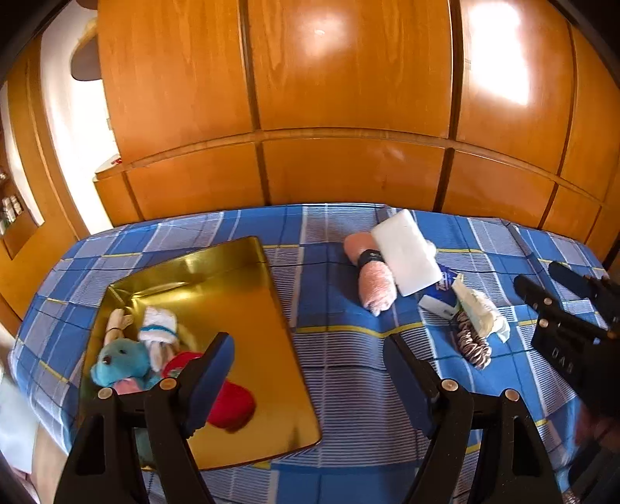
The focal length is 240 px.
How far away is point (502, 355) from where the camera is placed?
0.691 ft

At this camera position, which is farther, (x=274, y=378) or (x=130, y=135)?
(x=130, y=135)

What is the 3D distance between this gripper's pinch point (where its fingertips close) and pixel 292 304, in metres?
0.162

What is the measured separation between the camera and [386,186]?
0.440 meters

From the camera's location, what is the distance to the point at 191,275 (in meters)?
0.324

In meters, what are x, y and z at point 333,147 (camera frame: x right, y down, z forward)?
(0.047, -0.227, 0.395)

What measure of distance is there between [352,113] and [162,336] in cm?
43.8

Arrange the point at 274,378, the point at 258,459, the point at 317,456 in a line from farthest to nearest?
the point at 274,378, the point at 317,456, the point at 258,459

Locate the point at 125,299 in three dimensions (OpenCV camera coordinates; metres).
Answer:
(-0.296, 0.046, 0.301)

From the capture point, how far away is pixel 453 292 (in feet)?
0.839

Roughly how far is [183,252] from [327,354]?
312 millimetres

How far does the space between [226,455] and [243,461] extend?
0.058ft

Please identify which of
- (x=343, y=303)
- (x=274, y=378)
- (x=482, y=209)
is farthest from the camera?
(x=482, y=209)

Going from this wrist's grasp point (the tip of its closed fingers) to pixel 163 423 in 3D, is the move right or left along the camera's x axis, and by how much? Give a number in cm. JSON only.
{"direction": "left", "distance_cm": 4.3}

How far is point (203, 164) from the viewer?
42.8cm

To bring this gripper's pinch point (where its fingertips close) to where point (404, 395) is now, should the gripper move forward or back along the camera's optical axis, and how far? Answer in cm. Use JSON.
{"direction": "back", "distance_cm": 4.9}

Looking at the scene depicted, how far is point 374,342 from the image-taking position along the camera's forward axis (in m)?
0.253

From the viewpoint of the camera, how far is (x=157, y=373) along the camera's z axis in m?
0.203

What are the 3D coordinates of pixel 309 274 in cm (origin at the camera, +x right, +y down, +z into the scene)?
(0.1, 0.5, 32.5)

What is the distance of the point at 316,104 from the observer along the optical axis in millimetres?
339

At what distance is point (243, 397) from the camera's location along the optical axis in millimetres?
199

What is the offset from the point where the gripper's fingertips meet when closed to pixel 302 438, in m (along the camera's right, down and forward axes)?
(-0.006, 0.119, 0.049)

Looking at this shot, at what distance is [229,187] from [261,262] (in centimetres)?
23.4

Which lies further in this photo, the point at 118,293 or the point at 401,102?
the point at 401,102

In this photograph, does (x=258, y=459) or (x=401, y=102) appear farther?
(x=401, y=102)

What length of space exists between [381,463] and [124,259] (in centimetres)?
55.7

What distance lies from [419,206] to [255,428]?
0.493 metres
